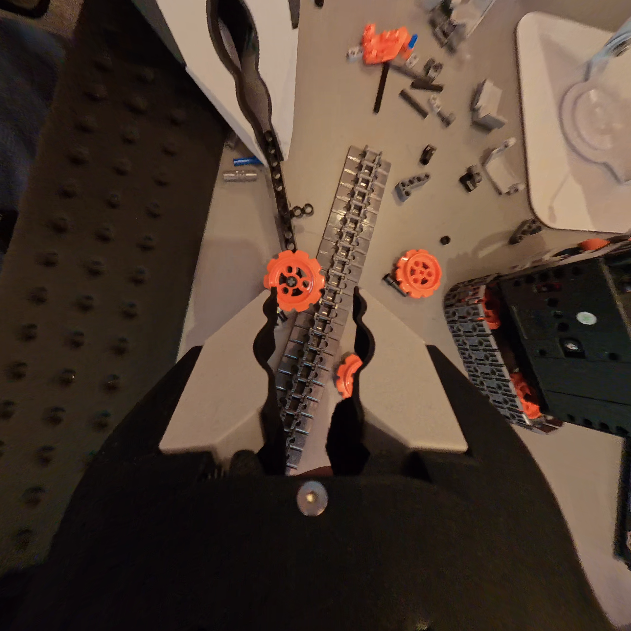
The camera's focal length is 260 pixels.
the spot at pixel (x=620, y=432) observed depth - 15.0 centimeters.
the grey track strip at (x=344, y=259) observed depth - 20.7 centimeters.
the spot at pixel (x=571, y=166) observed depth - 26.7 centimeters.
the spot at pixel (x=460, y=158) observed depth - 24.4 centimeters.
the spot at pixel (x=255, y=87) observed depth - 20.5 centimeters.
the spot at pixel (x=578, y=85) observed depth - 27.1 centimeters.
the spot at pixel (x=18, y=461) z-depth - 14.3 centimeters.
